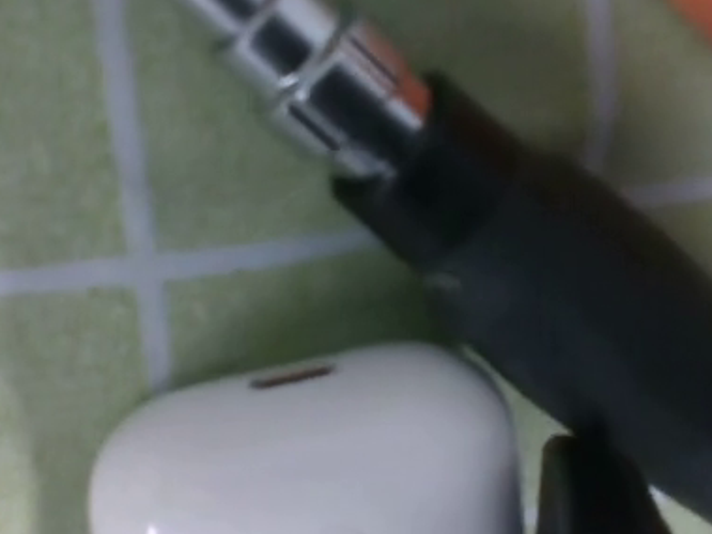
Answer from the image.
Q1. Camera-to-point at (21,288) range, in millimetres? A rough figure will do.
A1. In camera coordinates, the point at (21,288) has a depth of 108 millimetres.

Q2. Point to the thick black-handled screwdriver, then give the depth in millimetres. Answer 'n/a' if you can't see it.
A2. (620,318), 108 millimetres

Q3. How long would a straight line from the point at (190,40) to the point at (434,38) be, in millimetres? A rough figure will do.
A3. The distance from the point at (190,40) to the point at (434,38) is 23 millimetres.

